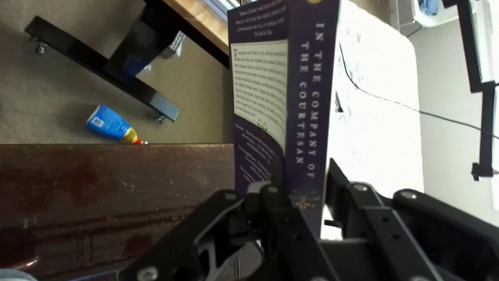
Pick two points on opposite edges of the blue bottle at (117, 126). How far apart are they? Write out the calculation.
True size ≈ 9.3 cm
Opposite edges: (110, 138), (123, 118)
Apparent size = √((123 − 110)² + (138 − 118)²) = 24 px
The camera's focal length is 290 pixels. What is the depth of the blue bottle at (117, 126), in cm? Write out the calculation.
Distance = focal length × true size / apparent size = 290 × 9.3 / 24 = 112.4 cm
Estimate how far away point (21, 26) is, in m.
1.067
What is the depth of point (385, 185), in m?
1.844
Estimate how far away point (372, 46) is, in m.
1.907
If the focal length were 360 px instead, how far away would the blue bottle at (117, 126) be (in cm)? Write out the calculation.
Distance = focal length × true size / apparent size = 360 × 9.3 / 24 = 139.5 cm
